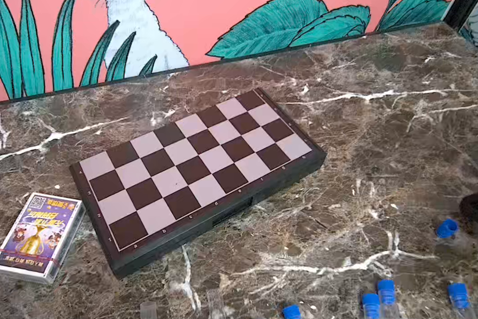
[INFO] the chessboard @ (161, 187) tip-to-tip length: 0.278 m
[INFO] the small box @ (37, 242) measured width: 0.066 m
[INFO] the chessboard @ (161, 187) distance from viewpoint: 0.349 m
